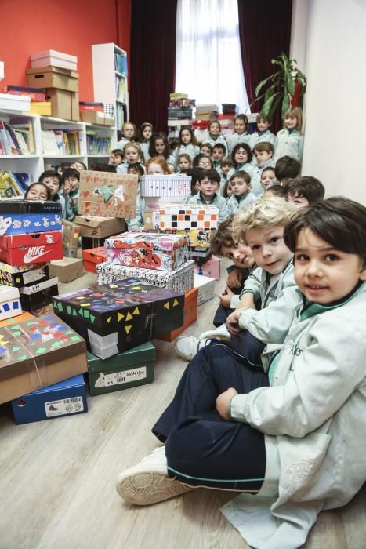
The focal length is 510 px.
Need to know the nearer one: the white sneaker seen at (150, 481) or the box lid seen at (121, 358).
The white sneaker
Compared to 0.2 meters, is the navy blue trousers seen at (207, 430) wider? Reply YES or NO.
YES
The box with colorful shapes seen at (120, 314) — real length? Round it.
0.4 meters
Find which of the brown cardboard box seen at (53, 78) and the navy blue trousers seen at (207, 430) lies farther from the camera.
The brown cardboard box
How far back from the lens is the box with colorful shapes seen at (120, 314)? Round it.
1.4 meters
